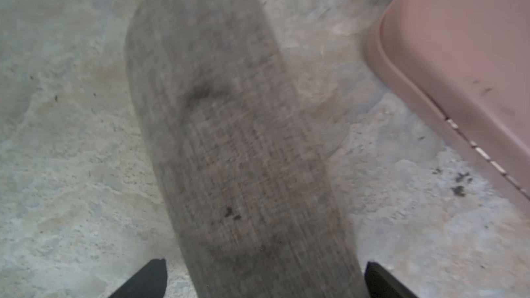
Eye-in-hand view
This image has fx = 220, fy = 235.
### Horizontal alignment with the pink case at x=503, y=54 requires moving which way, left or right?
right

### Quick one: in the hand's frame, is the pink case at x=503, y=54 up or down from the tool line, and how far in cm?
up: 7.9

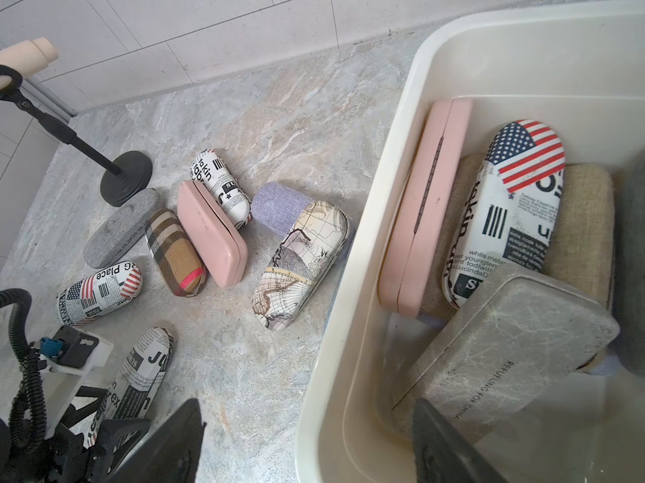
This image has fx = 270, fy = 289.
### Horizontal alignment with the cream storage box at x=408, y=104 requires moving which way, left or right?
right

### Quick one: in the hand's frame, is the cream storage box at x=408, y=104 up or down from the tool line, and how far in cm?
up: 9.2

